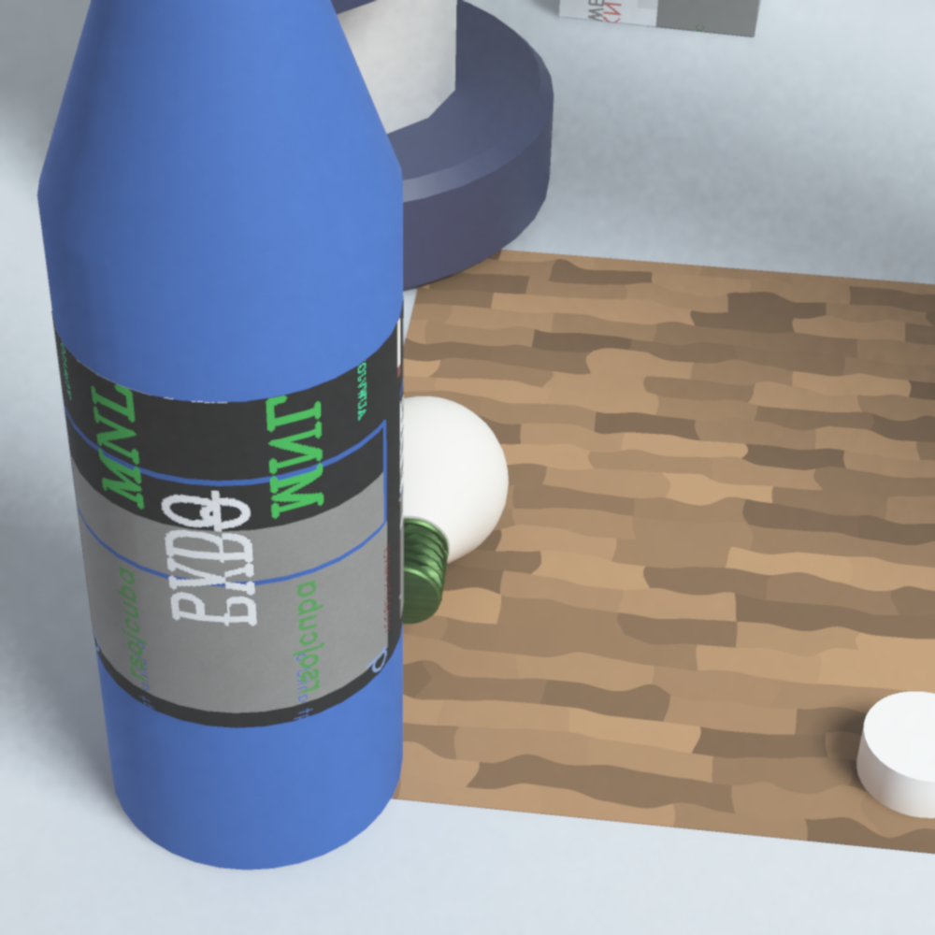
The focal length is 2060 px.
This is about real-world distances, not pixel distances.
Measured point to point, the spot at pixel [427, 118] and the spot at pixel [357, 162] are 246 millimetres apart.
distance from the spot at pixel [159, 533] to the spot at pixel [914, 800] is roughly 166 millimetres
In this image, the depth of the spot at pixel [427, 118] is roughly 565 millimetres.
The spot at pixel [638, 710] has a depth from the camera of 439 millimetres.
